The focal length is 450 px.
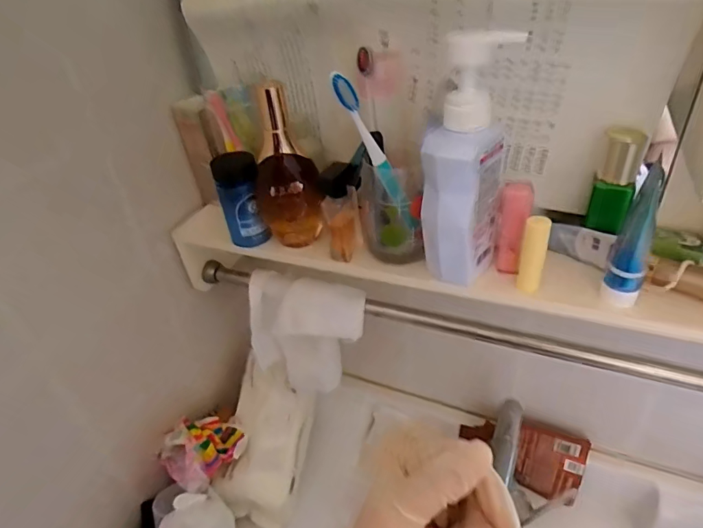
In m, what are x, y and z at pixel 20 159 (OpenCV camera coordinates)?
(-0.199, -0.063, 0.270)

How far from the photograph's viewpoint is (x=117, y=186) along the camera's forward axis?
0.436 meters

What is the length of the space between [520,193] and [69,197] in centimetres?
37.0

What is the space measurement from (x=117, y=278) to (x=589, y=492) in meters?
0.651

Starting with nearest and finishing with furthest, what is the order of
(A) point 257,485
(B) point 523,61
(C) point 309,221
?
(B) point 523,61 < (C) point 309,221 < (A) point 257,485

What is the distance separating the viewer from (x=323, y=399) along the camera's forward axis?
707 millimetres

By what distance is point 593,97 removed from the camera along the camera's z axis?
377mm

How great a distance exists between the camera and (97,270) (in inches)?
17.55

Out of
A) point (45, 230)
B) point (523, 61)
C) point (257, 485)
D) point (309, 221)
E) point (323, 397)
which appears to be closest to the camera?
point (45, 230)

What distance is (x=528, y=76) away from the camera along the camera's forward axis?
15.45 inches

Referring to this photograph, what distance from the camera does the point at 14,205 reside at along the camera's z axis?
0.280 metres

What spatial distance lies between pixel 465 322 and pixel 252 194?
28.8cm

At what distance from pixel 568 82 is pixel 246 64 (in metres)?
0.335

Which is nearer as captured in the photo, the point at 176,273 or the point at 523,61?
the point at 523,61

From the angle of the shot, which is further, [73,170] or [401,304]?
[401,304]

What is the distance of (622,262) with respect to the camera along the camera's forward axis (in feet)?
1.152

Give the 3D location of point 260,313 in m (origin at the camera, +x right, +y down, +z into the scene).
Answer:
(-0.113, 0.062, 0.559)

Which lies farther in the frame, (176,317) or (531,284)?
(176,317)

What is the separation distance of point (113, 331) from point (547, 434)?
56.6cm

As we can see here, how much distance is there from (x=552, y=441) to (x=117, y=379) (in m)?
0.571

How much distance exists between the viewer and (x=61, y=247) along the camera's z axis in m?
0.370

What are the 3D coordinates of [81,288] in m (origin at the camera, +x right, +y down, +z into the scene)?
(-0.260, 0.023, 0.432)

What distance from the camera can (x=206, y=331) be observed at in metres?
0.685
